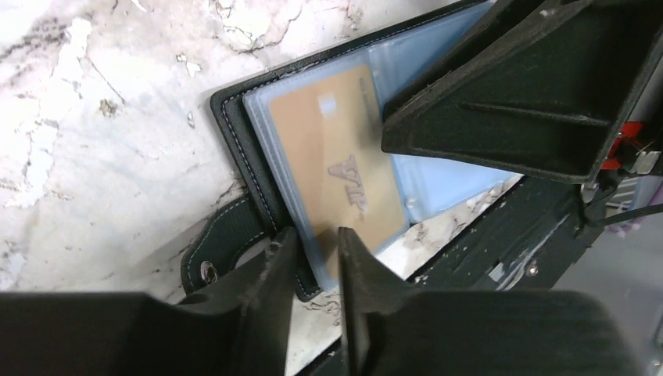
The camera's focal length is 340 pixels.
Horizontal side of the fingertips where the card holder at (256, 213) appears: left
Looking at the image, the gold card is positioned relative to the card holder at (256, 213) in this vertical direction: up.
